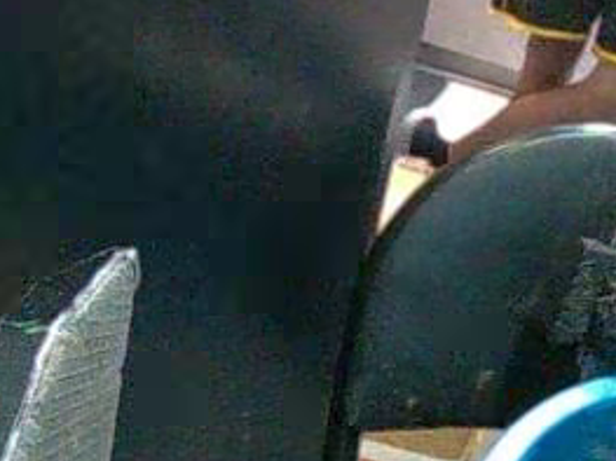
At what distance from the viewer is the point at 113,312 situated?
4.05 inches

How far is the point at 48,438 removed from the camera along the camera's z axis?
82 millimetres

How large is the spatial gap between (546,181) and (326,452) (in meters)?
0.20

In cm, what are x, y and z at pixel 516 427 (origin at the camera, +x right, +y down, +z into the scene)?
(9.0, 8.5, 42.3)

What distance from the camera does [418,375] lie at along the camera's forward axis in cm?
54.5

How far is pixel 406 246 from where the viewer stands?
535mm

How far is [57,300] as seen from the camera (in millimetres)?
95

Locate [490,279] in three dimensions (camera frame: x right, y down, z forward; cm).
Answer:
(9.9, 2.6, 52.5)

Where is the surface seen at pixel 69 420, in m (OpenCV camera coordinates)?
(-0.022, 0.017, 0.088)

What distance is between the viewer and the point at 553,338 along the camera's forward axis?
51.0 cm

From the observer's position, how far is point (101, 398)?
99 mm

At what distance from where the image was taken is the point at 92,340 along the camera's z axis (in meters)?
0.10

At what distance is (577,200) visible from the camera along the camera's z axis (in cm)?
52.0
